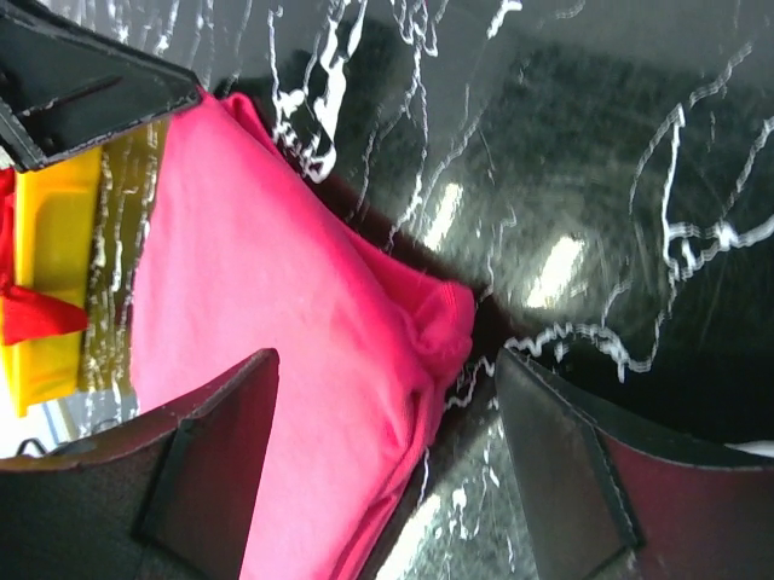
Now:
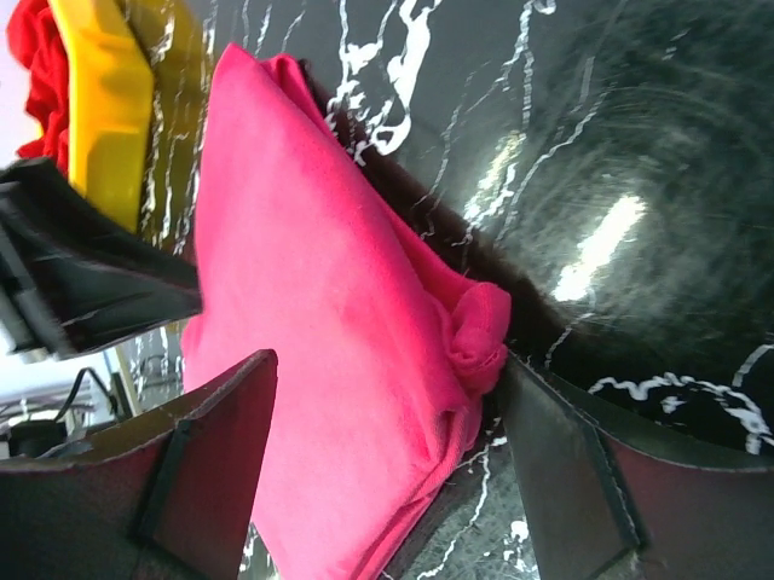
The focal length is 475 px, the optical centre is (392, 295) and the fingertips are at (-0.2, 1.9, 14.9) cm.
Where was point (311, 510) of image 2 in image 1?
[282, 526]
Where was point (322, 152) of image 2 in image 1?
[280, 175]
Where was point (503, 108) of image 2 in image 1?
[408, 131]
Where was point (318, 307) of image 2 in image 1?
[283, 319]
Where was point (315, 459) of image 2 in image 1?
[284, 472]
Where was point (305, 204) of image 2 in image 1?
[267, 222]
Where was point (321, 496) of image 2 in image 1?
[291, 508]
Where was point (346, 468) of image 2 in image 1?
[316, 473]
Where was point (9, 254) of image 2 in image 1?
out of view
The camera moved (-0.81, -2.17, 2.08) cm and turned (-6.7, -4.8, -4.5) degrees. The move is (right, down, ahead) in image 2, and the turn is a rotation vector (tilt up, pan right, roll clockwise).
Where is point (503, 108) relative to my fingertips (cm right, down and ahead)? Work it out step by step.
Match in image 1: (408, 131)
Lens distortion: small
Without the rotation = (408, 131) rotated by (6.7, 4.8, 4.5) degrees = (466, 68)
Parallax in y = 68 - 108 = -40 px
Pixels from centre = 68 - 295 = -227 px
Depth = (focal length × move down - pixels from centre × move ahead) / parallax = (475 × (-2.17) - (-227) × 2.08) / (-40) = (-1030.75 - (-472.16)) / (-40) = -558.59 / (-40) = 14.0 cm
Right of the camera = (x - centre x) × depth / focal length = (503 - 392) × 14.0 / 475 = 3.3 cm
Down from the camera = (y - centre y) × depth / focal length = (108 - 295) × 14.0 / 475 = -5.5 cm
Offset = (right, down, depth) - fingertips = (3.3, -5.5, 14.0) - (-0.2, 1.9, 14.9) = (3.5, -7.4, -0.9) cm
Would the fingertips close on that exact spot? no
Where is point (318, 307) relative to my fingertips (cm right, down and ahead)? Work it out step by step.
Match in image 1: (283, 319)
Lens distortion: small
Without the rotation = (283, 319) rotated by (6.7, 4.8, 4.5) degrees = (325, 257)
Parallax in y = 257 - 307 = -50 px
Pixels from centre = 257 - 295 = -38 px
Depth = (focal length × move down - pixels from centre × move ahead) / parallax = (475 × (-2.17) - (-38) × 2.08) / (-50) = (-1030.75 - (-79.04)) / (-50) = -951.71 / (-50) = 19.0 cm
Right of the camera = (x - centre x) × depth / focal length = (318 - 392) × 19.0 / 475 = -3.0 cm
Down from the camera = (y - centre y) × depth / focal length = (307 - 295) × 19.0 / 475 = 0.5 cm
Offset = (right, down, depth) - fingertips = (-3.0, 0.5, 19.0) - (-0.2, 1.9, 14.9) = (-2.8, -1.4, 4.1) cm
Would the fingertips close on that exact spot? no
